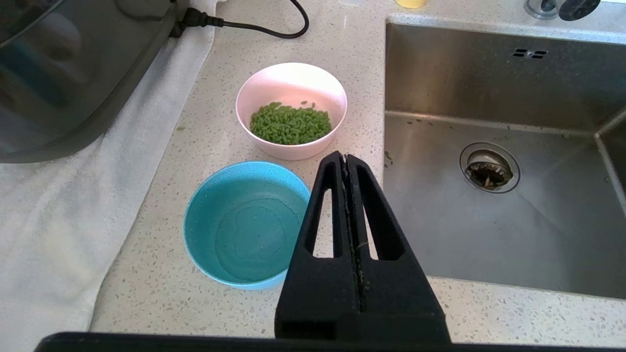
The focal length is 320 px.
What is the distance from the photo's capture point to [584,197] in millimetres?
473

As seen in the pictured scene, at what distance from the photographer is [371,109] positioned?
0.36m

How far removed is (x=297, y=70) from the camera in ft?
1.17

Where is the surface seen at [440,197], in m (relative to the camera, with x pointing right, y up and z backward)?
(0.192, -0.031, -0.480)

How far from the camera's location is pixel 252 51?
0.42 m

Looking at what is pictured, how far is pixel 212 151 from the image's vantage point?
1.206 feet

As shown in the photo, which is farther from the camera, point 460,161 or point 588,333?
point 460,161

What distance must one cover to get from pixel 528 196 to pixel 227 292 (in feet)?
1.49

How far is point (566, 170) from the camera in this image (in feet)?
1.62

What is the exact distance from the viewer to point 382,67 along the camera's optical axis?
394 millimetres

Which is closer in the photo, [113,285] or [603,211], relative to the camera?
[113,285]

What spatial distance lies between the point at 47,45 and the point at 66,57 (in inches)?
0.69

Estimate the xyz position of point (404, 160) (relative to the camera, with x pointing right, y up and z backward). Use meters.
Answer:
(0.145, 0.027, -0.510)

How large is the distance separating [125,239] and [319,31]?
34.8cm

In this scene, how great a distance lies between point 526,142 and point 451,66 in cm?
18.9

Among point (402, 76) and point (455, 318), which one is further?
point (402, 76)

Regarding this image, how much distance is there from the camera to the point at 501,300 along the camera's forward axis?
11.56 inches
